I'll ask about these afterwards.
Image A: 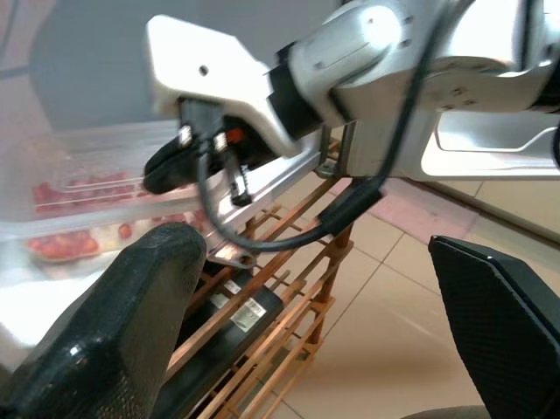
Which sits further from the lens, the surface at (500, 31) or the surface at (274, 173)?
surface at (274, 173)
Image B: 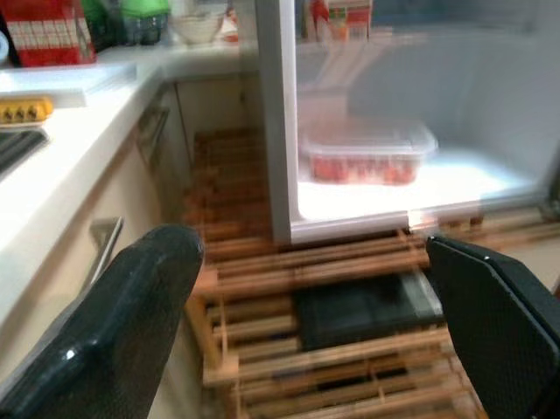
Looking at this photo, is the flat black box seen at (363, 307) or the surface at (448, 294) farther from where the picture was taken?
flat black box seen at (363, 307)
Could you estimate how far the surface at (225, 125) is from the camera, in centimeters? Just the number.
81.0
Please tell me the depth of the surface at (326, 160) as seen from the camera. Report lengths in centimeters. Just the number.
48.9
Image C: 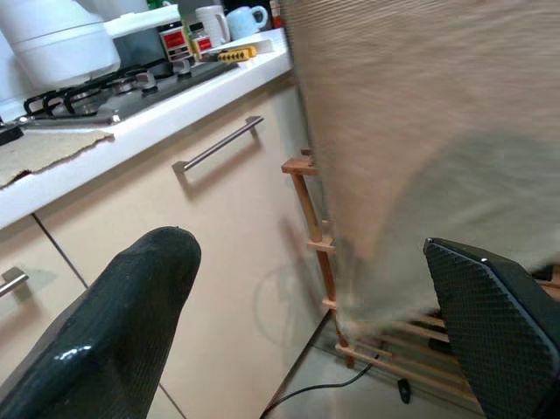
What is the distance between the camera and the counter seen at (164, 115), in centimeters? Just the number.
48.1
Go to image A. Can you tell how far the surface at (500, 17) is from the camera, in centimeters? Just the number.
15.7
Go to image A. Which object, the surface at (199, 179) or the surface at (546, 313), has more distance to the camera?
surface at (199, 179)
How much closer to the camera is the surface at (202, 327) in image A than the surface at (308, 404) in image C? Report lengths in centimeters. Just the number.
58.7
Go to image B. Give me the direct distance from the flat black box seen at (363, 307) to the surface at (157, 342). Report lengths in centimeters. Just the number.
50.3
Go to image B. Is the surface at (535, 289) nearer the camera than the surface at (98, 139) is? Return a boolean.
True
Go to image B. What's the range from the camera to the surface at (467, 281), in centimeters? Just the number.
8.2
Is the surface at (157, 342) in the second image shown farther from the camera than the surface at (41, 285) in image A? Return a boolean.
False
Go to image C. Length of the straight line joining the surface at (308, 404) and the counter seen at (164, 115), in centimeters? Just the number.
76.3
